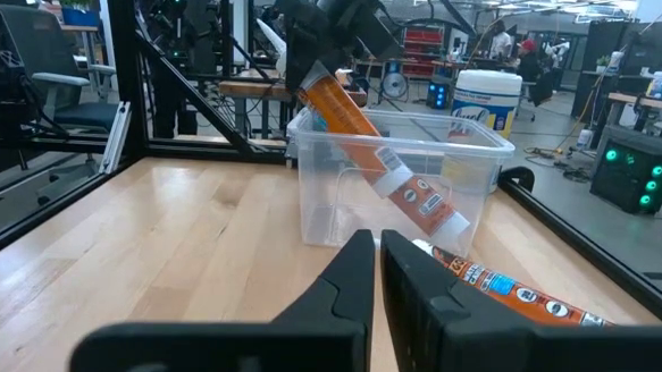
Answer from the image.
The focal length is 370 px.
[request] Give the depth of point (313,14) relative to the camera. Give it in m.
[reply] 0.404 meters
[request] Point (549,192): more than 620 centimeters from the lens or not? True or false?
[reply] False
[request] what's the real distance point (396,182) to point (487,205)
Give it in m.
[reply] 0.293 meters
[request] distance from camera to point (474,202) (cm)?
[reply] 41.1 centimeters
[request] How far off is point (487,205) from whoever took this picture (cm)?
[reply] 62.4 centimeters
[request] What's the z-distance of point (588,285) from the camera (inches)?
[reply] 16.8 inches
